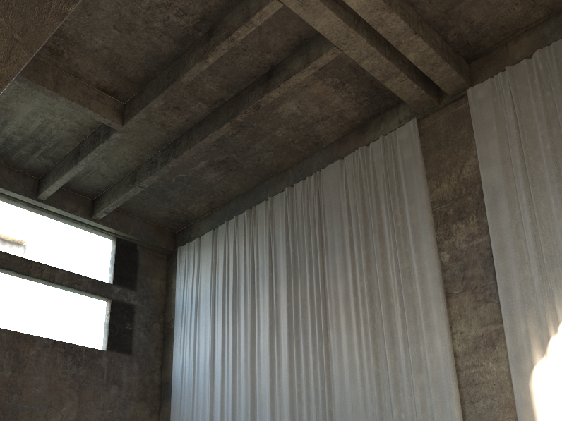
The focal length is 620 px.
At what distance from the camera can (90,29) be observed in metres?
11.2

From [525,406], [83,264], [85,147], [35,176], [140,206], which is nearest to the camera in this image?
[525,406]

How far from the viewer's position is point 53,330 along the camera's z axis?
128ft

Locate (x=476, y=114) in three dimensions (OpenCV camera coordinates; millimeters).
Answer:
(3465, -1677, 11333)

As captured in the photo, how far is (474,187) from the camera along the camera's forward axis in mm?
10990

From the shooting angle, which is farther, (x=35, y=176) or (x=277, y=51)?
(x=35, y=176)

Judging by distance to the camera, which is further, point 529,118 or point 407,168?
point 407,168

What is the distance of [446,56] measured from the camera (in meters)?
11.4

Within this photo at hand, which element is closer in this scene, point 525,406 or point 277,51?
point 525,406

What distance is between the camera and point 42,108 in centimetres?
1297

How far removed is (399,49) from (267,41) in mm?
2328

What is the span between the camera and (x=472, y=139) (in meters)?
11.4

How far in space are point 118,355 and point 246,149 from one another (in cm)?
598

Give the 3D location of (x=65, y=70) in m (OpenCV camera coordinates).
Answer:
(-4.01, -2.56, 12.06)

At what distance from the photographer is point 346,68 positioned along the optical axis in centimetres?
1216

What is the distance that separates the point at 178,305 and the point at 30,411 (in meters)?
4.50

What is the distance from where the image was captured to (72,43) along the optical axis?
1148 centimetres

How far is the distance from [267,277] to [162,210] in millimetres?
4215

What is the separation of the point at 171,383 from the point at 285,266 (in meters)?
4.66

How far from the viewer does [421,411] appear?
9.84 meters

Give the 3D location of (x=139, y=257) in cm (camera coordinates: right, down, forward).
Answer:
(-383, 127, 1679)

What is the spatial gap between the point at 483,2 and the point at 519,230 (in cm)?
390

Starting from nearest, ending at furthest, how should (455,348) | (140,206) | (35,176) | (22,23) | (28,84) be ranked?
1. (22,23)
2. (455,348)
3. (28,84)
4. (35,176)
5. (140,206)
